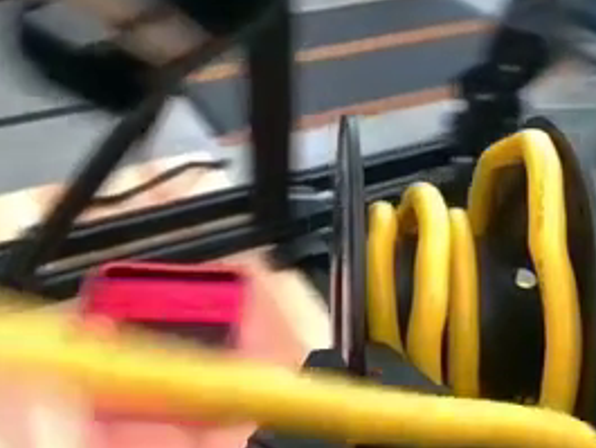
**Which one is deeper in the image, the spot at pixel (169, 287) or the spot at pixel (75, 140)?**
The spot at pixel (75, 140) is further.

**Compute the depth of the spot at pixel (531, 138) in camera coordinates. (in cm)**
Close to 11.6 centimetres.

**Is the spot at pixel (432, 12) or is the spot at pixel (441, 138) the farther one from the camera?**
The farther one is the spot at pixel (432, 12).

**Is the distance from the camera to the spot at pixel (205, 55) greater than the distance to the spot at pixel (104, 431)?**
no

